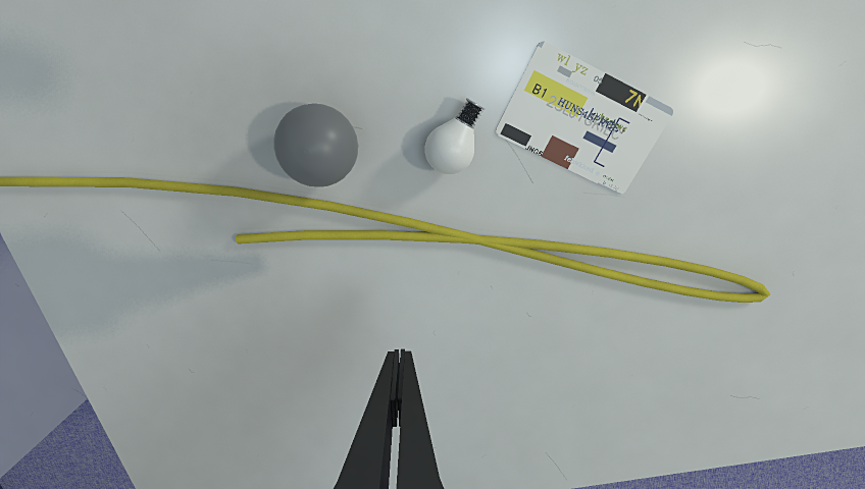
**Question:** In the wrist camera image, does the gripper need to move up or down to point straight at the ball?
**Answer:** up

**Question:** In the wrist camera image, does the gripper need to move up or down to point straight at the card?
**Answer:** up

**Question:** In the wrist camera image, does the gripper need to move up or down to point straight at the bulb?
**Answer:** up

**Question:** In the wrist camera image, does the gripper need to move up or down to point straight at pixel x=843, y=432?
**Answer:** down

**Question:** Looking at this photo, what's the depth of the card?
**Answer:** approximately 0.254m

